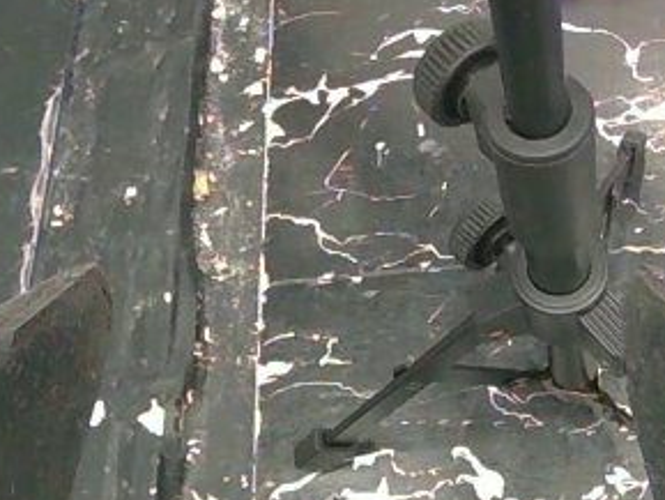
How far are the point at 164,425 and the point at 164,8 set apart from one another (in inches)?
7.70

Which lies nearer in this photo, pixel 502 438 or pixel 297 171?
pixel 502 438

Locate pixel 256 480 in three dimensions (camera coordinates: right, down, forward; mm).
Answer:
(-25, 77, 314)

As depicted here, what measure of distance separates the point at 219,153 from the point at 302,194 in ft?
0.16

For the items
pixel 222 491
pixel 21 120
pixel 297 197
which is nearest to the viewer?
pixel 222 491

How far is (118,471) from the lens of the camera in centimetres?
33.2

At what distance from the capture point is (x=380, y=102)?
36.1 centimetres

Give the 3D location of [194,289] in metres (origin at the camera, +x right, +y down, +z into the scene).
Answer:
(-0.054, 0.015, 0.357)

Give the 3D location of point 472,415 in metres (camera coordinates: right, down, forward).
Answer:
(0.047, 0.054, 0.302)

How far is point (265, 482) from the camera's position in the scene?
31.2 centimetres

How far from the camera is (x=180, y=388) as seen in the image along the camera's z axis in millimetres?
340

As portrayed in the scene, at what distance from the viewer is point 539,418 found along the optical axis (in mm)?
296

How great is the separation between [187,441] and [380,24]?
0.18m

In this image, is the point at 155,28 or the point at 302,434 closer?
the point at 302,434

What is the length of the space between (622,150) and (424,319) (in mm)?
93

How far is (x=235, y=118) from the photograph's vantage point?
15.15 inches

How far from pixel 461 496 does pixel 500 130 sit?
6.33 inches

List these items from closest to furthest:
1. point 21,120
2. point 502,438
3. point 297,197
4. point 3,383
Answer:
point 3,383, point 502,438, point 297,197, point 21,120

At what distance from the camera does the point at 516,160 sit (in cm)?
16.5

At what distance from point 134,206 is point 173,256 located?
1.22 inches

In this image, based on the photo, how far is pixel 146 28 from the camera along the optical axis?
41.6 centimetres

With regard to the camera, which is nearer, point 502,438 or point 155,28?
point 502,438

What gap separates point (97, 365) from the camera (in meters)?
0.15
